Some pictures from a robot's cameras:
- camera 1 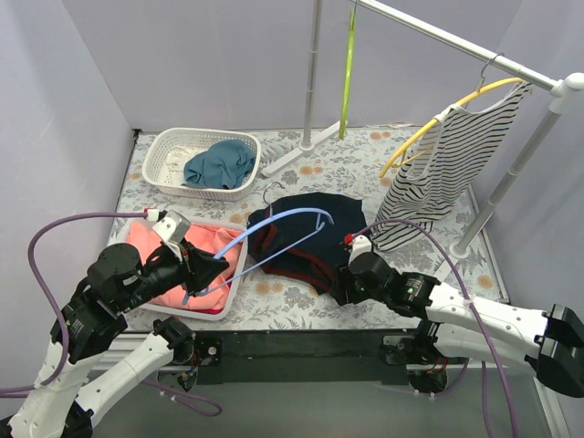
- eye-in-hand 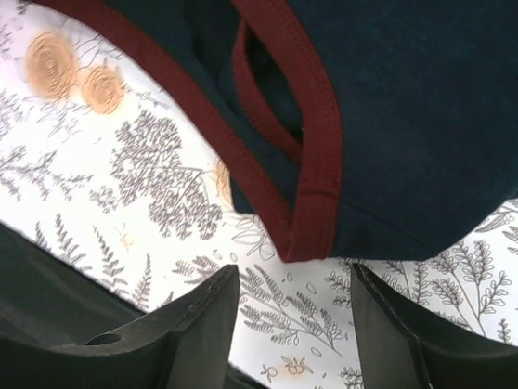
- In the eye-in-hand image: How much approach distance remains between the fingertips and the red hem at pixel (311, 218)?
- 16 millimetres.
